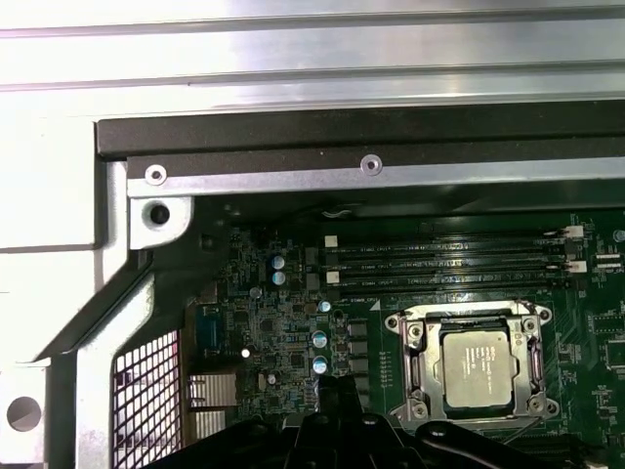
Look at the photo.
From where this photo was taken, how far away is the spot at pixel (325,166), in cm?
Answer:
Estimated at 9.0 centimeters.
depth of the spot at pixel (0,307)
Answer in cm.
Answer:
The spot at pixel (0,307) sits about 8.8 centimeters away.
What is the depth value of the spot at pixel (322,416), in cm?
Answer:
10.7 centimeters, roughly.
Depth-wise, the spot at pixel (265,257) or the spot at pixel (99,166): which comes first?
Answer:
the spot at pixel (99,166)
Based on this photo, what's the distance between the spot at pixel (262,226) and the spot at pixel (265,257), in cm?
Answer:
Around 1.9 centimeters.
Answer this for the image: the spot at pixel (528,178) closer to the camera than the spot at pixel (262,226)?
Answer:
yes
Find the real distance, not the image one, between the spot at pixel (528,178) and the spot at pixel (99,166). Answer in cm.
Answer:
Approximately 10.1 centimeters.
